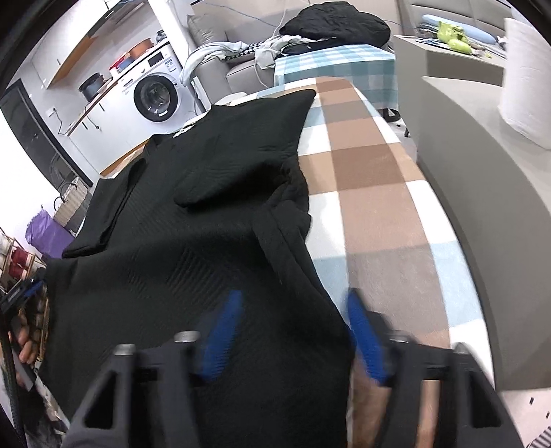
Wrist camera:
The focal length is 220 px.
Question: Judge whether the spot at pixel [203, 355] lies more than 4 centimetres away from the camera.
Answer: Yes.

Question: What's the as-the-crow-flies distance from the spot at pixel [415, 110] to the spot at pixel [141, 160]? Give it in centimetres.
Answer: Approx. 85.5 centimetres.

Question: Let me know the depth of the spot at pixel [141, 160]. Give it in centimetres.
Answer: Approx. 44.0 centimetres.

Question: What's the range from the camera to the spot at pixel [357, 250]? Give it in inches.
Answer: Approx. 6.6 inches.

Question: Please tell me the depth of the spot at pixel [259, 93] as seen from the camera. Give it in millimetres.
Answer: Approx. 491 millimetres.

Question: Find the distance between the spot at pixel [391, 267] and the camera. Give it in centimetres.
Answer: Approx. 14.9 centimetres.

